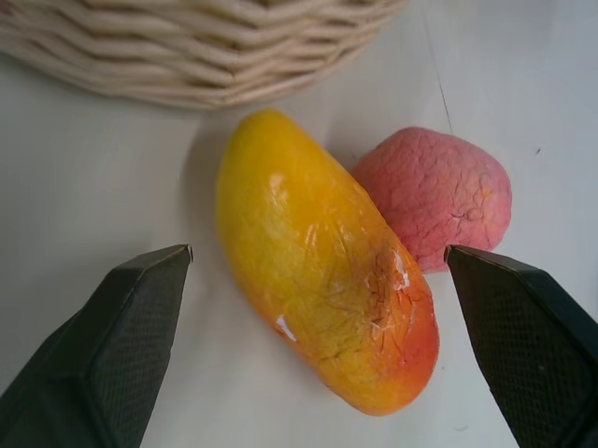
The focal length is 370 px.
The surface at (559, 359) sits 0.061 m from the camera.
Between the surface at (476, 292) and the surface at (412, 183), the greater distance from the camera belongs to the surface at (412, 183).
From where the picture was taken, the surface at (267, 370) is about 0.140 m away.
The photo places the surface at (337, 329) at a depth of 0.108 m.
Out of the surface at (320, 47) and the surface at (331, 126), the one further from the camera is the surface at (331, 126).
The vector from the surface at (337, 329) to the surface at (331, 126) has a length of 0.101 m.
